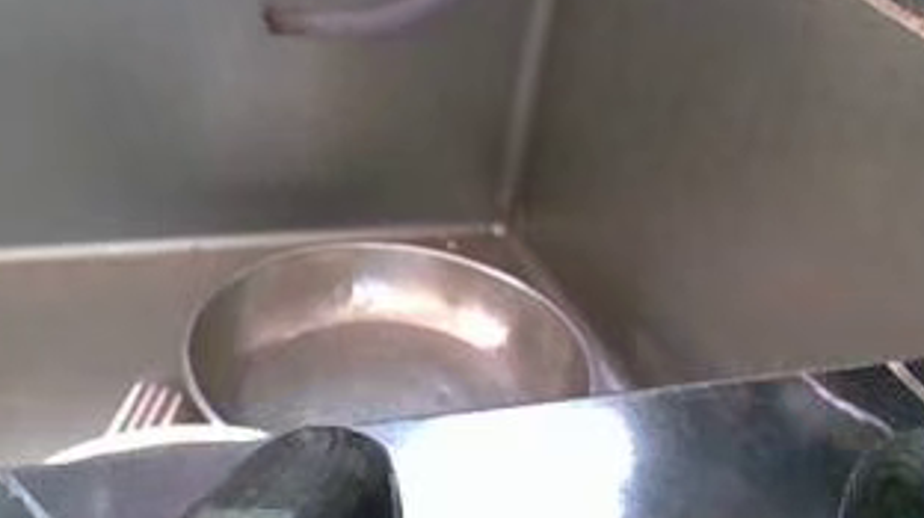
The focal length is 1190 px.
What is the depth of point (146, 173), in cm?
55.6
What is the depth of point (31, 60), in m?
0.501
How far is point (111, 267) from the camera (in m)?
0.561
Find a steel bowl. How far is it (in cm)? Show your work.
Position in the image: (327, 330)
Opposite edges: (187, 349), (561, 312)
Apparent size = sqrt((561 - 187)**2 + (349 - 312)**2) = 376 px
Physical size ~ 16.8 cm
Depth = focal length * physical size / apparent size = 1190 * 16.8 / 376 = 53.2 cm
